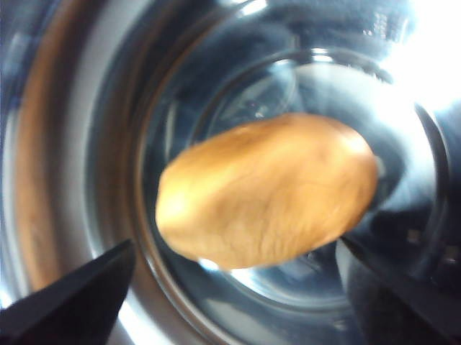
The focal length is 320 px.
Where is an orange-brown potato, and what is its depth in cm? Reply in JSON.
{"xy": [270, 190], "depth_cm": 11.0}
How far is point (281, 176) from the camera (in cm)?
10.9
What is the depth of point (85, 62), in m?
0.148
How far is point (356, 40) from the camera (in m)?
0.144
